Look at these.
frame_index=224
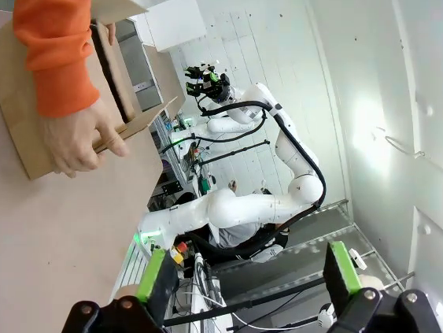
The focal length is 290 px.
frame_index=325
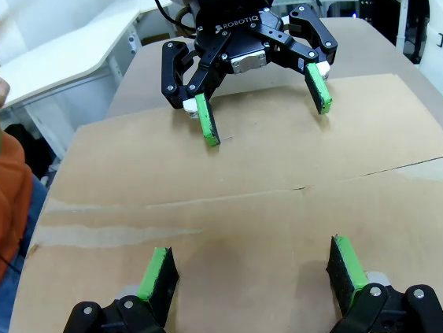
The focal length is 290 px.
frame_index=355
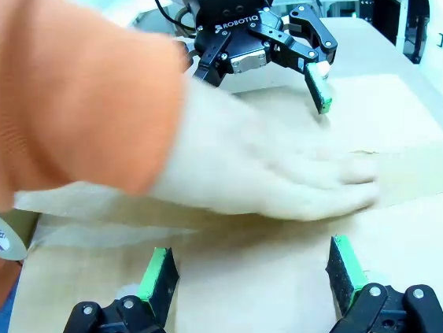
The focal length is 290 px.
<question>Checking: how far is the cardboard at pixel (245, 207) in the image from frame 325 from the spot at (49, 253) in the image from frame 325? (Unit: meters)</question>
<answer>approx. 0.15 m</answer>
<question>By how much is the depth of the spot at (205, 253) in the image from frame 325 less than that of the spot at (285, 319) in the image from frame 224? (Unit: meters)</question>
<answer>3.33 m</answer>
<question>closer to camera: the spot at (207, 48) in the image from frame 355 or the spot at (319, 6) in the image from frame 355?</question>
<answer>the spot at (207, 48) in the image from frame 355</answer>
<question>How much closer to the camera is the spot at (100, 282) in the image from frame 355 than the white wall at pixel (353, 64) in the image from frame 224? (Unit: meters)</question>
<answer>2.61 m</answer>
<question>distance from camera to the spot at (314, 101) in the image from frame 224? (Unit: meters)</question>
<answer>approx. 3.41 m</answer>
